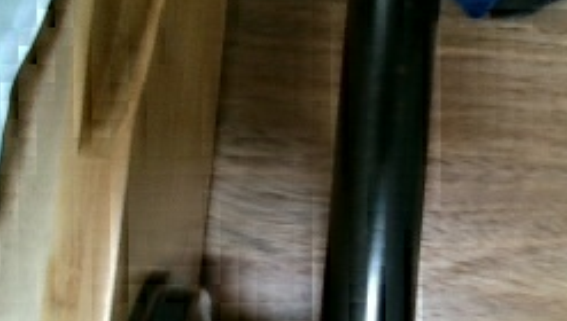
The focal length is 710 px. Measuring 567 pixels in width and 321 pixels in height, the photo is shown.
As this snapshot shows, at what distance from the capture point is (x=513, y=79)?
22.5 centimetres

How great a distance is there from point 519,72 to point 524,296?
2.85 inches

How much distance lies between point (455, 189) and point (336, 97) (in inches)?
1.92

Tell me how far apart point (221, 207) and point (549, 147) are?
4.23 inches

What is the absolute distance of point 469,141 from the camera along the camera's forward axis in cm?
22.4

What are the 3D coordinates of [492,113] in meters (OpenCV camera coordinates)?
(0.067, -0.015, 0.224)

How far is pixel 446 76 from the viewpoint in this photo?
22.7 centimetres

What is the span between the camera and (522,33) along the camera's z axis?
22.7cm

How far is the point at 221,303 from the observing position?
225mm

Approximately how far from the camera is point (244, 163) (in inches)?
9.08

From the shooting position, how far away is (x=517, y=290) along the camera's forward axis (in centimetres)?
21.7

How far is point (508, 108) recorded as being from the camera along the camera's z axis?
224 millimetres

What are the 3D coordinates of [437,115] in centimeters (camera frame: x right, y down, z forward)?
(5.0, -1.5, 22.6)

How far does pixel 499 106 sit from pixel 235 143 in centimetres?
8.6

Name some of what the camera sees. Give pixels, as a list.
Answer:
- drawer [99,262]
